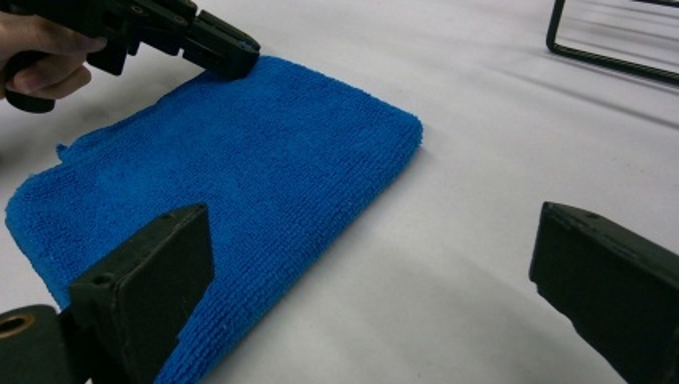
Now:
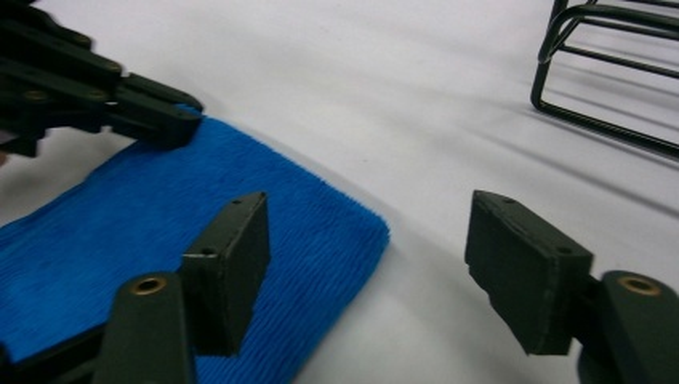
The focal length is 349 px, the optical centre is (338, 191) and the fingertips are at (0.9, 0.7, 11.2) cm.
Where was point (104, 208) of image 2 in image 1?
[174, 121]
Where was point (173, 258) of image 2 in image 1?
[238, 153]
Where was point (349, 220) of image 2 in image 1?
[390, 120]
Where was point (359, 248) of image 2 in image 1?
[398, 139]
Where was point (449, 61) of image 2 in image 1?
[474, 18]
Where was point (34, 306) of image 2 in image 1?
[120, 188]
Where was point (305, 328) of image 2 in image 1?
[353, 192]
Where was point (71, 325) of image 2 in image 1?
[154, 198]
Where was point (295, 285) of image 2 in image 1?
[345, 162]
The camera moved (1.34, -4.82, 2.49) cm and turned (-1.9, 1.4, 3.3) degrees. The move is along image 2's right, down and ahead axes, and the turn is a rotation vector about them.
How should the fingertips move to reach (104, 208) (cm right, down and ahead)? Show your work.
Same point in image 1: (174, 121)
Lens distortion: small
Without the rotation = (174, 121) rotated by (1.9, -1.4, -3.3) degrees = (158, 118)
Shift in y = 118 - 208 = -90 px
Pixels from centre = 118 - 191 = -73 px
Depth = (focal length * move down - pixels from centre * move ahead) / shift = (349 * (-4.82) - (-73) * 2.49) / (-90) = (-1682.18 - (-181.77)) / (-90) = -1500.41 / (-90) = 16.7 cm
Right of the camera = (x - centre x) * depth / focal length = (104 - 338) * 16.7 / 349 = -11.2 cm
Down from the camera = (y - centre y) * depth / focal length = (208 - 191) * 16.7 / 349 = 0.8 cm
Offset = (right, down, depth) - fingertips = (-11.2, 0.8, 16.7) - (0.9, 0.7, 11.2) = (-12.1, 0.1, 5.5) cm
Would the fingertips close on that exact spot? no
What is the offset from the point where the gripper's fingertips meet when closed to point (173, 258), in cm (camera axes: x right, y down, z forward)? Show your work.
Same point in image 1: (238, 153)
Lens distortion: small
Without the rotation = (238, 153) rotated by (1.9, -1.4, -3.3) degrees = (226, 147)
Shift in y = 147 - 258 = -111 px
Pixels from centre = 147 - 191 = -44 px
Depth = (focal length * move down - pixels from centre * move ahead) / shift = (349 * (-4.82) - (-44) * 2.49) / (-111) = (-1682.18 - (-109.56)) / (-111) = -1572.62 / (-111) = 14.2 cm
Right of the camera = (x - centre x) * depth / focal length = (173 - 338) * 14.2 / 349 = -6.7 cm
Down from the camera = (y - centre y) * depth / focal length = (258 - 191) * 14.2 / 349 = 2.7 cm
Offset = (right, down, depth) - fingertips = (-6.7, 2.7, 14.2) - (0.9, 0.7, 11.2) = (-7.6, 2.0, 3.0) cm
Would the fingertips close on that exact spot? no
